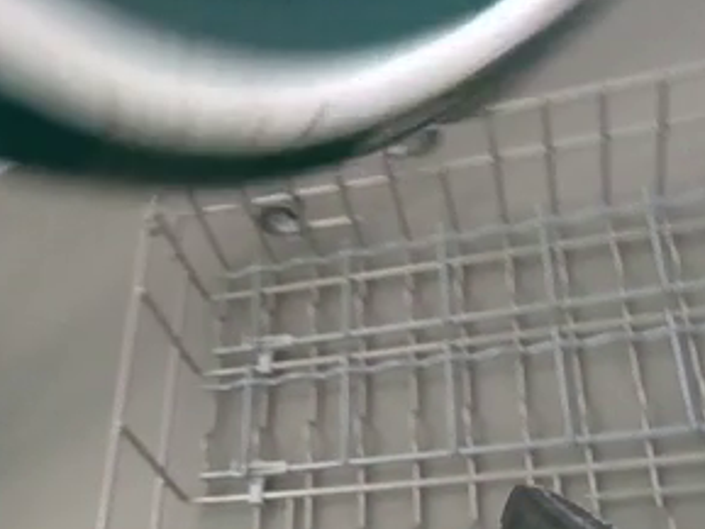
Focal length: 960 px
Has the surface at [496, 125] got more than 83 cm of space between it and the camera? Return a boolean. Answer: false
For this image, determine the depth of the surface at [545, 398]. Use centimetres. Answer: The depth is 51.6 cm.
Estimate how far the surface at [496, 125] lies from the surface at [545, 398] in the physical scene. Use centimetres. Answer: That's roughly 21.2 cm.
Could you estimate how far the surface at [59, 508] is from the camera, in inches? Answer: It's roughly 21.5 in from the lens.
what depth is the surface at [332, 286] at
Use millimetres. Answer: Looks like 596 mm.
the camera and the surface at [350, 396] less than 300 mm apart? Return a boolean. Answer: false
